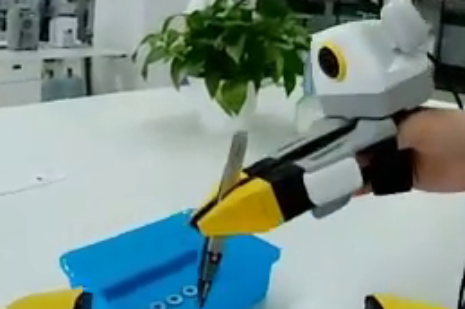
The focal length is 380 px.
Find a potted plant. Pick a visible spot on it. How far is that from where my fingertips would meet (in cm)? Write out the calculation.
Where the fingertips would meet: at (243, 289), depth ≈ 11.6 cm
Potted plant: at (225, 49), depth ≈ 76.6 cm
Ahead = object depth - fingertip depth = 76.6 - 11.6 = 65.0 cm
Right of the fingertips ≈ -1.9 cm
Down from the fingertips ≈ -18.7 cm
Total distance = √(ahead² + right² + down²) = √(65.0² + (-1.9)² + (-18.7)²) = 67.7 cm
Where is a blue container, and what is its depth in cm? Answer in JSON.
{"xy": [137, 273], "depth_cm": 34.3}
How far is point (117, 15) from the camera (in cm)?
330.8
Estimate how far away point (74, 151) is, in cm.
68.6
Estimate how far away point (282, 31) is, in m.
0.80
